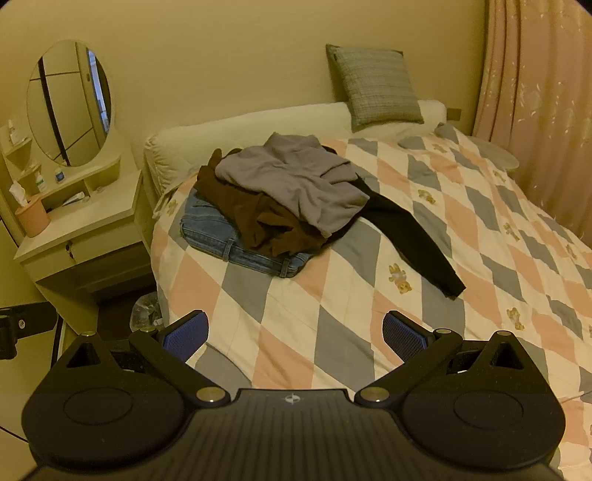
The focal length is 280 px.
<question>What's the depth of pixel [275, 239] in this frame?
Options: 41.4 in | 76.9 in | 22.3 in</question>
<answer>22.3 in</answer>
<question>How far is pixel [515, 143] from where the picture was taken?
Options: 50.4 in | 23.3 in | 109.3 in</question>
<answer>50.4 in</answer>
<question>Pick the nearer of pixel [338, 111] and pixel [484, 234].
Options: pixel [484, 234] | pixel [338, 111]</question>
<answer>pixel [484, 234]</answer>
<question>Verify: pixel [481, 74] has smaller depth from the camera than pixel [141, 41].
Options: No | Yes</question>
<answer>No</answer>
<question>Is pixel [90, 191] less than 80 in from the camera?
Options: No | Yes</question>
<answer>Yes</answer>
